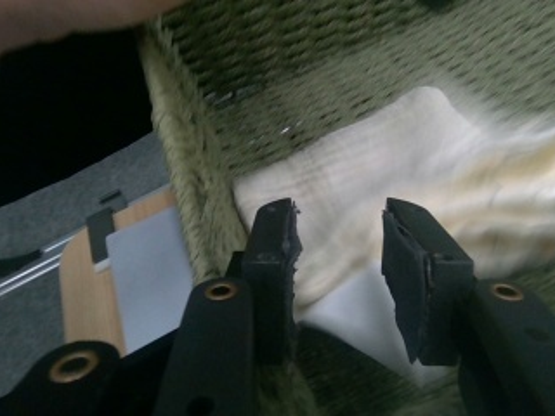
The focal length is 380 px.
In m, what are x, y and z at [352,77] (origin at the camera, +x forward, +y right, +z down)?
(0.294, 0.060, -0.104)

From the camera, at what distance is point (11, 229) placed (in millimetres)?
1269

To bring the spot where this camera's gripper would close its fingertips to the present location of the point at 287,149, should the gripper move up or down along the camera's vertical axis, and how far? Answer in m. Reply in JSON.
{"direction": "up", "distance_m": 0.047}

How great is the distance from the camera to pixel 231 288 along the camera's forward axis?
72mm

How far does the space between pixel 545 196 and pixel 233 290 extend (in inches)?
7.86

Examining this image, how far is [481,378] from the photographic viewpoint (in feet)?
0.190

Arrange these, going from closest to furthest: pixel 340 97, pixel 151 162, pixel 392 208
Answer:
1. pixel 392 208
2. pixel 340 97
3. pixel 151 162

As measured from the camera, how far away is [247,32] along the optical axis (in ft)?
0.877

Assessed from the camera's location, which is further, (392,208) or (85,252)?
(85,252)

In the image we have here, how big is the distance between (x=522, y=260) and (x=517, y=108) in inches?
4.53

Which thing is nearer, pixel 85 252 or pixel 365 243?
pixel 365 243

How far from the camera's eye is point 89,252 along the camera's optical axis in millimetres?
293

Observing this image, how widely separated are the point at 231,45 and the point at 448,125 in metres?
0.159

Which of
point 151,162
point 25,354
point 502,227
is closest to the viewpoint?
point 502,227

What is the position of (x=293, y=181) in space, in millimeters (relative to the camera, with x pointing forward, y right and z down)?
(231, 10, -16)

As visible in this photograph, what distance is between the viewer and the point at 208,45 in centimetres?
26.5

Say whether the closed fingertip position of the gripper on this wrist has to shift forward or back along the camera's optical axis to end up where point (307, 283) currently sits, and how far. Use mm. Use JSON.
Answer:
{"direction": "forward", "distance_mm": 86}

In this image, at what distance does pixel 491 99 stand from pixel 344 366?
0.663 feet

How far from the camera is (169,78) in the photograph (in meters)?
0.168

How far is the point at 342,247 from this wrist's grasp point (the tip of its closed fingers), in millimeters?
93

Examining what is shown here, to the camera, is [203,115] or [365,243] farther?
[203,115]

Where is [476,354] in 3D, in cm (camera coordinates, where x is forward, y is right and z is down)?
(6.0, 3.3, 2.4)

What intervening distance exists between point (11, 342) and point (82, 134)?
1.948 feet

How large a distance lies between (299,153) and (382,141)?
52 millimetres

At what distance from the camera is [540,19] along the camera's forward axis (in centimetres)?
27.8

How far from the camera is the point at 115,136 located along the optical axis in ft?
3.894

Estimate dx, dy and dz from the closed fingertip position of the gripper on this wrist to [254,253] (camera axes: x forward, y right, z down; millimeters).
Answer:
(-33, -22, 3)
